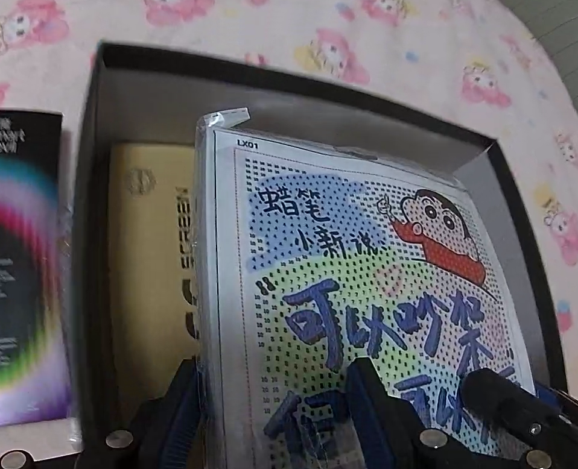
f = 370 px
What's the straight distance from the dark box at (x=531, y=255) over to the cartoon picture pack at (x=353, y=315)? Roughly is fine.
about 19 centimetres
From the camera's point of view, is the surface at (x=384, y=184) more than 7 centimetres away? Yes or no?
yes
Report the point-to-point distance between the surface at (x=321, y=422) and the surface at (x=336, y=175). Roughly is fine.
about 9 centimetres
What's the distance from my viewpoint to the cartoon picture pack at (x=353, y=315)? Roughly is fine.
about 12 centimetres
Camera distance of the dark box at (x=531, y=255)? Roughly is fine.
about 23 centimetres
